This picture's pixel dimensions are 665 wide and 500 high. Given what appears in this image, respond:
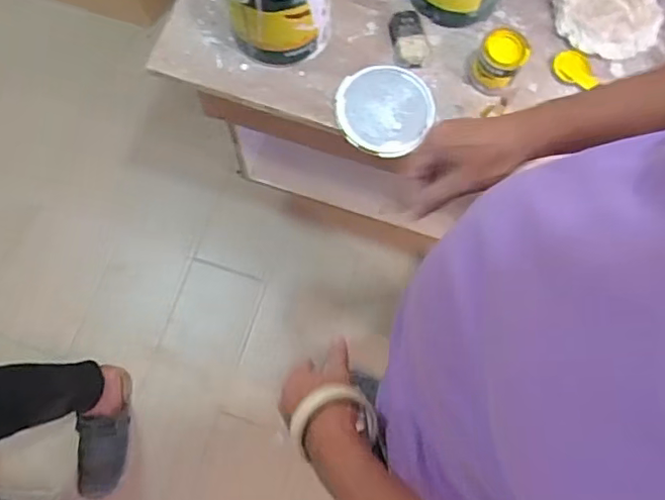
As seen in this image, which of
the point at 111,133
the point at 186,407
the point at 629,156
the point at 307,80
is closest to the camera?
the point at 629,156

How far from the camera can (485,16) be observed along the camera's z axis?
1001 millimetres

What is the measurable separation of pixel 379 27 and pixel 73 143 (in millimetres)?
953

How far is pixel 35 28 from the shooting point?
1785 millimetres

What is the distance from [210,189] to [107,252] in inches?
13.07

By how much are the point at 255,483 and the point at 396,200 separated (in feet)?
2.61

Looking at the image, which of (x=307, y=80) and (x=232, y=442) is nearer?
(x=307, y=80)

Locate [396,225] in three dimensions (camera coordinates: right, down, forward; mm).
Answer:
(173, -66, 1584)

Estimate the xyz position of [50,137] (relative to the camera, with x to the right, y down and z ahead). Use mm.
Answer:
(-749, -298, 1555)

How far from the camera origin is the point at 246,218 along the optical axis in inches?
63.02

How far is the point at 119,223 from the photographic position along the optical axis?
1.60 m

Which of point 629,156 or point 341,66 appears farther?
point 341,66

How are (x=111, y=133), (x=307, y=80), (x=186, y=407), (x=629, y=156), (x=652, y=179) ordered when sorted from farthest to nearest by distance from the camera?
1. (x=111, y=133)
2. (x=186, y=407)
3. (x=307, y=80)
4. (x=629, y=156)
5. (x=652, y=179)

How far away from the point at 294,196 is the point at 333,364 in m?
1.00

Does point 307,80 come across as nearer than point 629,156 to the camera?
No

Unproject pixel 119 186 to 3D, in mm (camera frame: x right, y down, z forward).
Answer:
(-574, -172, 1582)

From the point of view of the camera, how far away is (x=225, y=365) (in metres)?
1.50

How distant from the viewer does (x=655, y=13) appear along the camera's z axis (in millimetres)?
1037

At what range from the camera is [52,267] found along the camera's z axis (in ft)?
5.18

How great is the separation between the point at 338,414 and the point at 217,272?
102.9 centimetres

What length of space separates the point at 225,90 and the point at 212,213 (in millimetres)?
674

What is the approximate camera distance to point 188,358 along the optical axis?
1.48 metres

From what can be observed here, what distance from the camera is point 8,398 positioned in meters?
0.90
